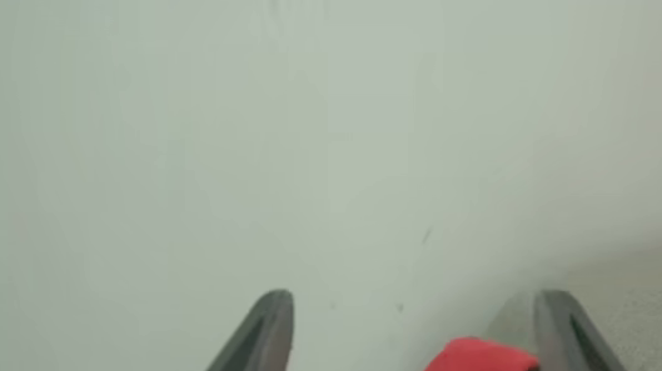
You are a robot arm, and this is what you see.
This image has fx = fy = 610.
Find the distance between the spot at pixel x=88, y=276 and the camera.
about 55.5 centimetres
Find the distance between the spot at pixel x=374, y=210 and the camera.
about 66.5 centimetres
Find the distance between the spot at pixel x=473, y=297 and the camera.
about 77.2 centimetres
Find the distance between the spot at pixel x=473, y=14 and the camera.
about 65.0 centimetres
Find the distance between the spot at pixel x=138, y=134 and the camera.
about 54.3 centimetres
